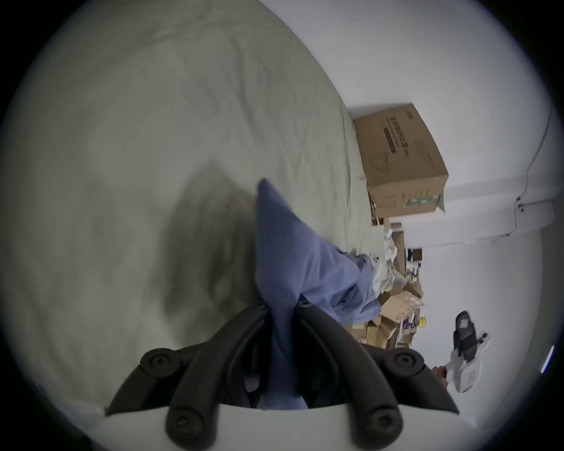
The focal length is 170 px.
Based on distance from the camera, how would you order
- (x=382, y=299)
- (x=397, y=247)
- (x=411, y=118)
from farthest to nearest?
(x=397, y=247)
(x=382, y=299)
(x=411, y=118)

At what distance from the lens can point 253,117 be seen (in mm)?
167

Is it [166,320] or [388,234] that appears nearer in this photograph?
[166,320]

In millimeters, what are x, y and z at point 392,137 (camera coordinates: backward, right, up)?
(-790, 678, 547)

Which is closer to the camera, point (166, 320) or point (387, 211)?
point (166, 320)

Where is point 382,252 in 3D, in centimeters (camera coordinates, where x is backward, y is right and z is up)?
(-73.8, 50.6, -13.3)

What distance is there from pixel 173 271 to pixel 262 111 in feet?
0.669

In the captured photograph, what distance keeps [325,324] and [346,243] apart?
0.341 m

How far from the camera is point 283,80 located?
0.791 feet

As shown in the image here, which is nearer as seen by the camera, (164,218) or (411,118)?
(164,218)

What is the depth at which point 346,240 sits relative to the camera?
37.8 cm

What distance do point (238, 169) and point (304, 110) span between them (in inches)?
9.92

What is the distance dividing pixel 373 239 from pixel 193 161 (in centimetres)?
86.2

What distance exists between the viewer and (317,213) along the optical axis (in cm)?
26.5

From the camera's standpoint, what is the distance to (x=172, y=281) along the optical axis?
91mm

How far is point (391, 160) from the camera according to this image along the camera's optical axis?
2.538 feet

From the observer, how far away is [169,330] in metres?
0.080

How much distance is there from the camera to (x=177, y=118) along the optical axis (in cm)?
9.7

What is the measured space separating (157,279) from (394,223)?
3164 mm

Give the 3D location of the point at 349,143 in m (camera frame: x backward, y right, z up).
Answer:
(-0.616, 0.287, 0.351)

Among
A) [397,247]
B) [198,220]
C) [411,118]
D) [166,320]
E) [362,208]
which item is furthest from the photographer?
[397,247]

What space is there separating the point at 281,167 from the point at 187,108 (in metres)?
0.128

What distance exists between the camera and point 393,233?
1.612 meters
